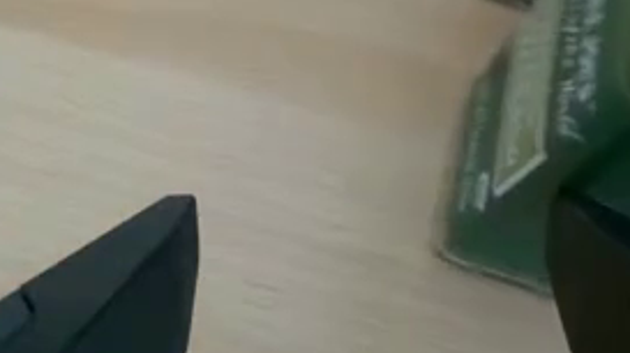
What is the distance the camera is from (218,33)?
16.0cm

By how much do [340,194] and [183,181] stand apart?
31mm

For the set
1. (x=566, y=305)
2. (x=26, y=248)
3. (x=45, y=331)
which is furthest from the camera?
(x=26, y=248)

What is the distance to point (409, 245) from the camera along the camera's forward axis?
5.97 inches

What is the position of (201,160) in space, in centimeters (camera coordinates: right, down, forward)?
(-2.2, -0.4, 15.0)

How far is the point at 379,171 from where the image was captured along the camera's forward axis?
6.14 inches

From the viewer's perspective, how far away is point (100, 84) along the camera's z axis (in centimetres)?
15.1

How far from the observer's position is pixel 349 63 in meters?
0.164

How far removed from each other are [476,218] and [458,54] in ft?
0.161

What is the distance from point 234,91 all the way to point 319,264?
0.040m

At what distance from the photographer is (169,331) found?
0.090 m

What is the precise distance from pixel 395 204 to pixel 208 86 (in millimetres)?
46

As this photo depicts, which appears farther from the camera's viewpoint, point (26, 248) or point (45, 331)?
point (26, 248)

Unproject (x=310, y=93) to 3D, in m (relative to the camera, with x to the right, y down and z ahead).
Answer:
(-0.001, -0.018, 0.160)

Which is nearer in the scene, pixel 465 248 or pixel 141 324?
pixel 141 324

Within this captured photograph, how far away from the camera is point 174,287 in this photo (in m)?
0.091

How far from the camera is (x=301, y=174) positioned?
152 millimetres

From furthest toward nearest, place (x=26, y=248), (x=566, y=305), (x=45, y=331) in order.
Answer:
(x=26, y=248), (x=566, y=305), (x=45, y=331)

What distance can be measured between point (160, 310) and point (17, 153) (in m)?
0.072

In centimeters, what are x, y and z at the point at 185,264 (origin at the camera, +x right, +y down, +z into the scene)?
(-1.6, 1.1, 9.5)

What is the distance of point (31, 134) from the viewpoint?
0.145 meters

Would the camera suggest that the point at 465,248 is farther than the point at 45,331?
Yes

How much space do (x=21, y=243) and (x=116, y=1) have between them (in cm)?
5.5
